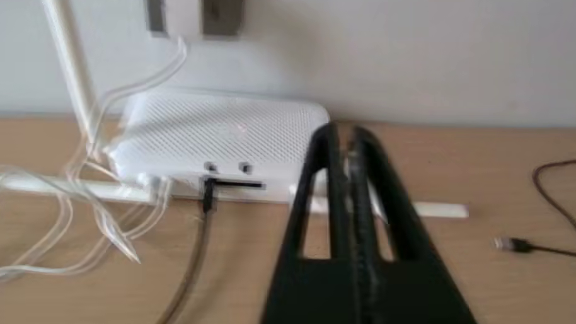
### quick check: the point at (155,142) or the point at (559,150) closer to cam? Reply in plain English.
The point at (155,142) is the nearer one.

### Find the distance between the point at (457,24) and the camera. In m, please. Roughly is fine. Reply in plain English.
0.41 m or so.

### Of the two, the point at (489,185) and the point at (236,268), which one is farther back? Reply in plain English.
The point at (489,185).

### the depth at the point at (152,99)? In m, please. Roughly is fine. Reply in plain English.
The point at (152,99) sits about 0.42 m away.

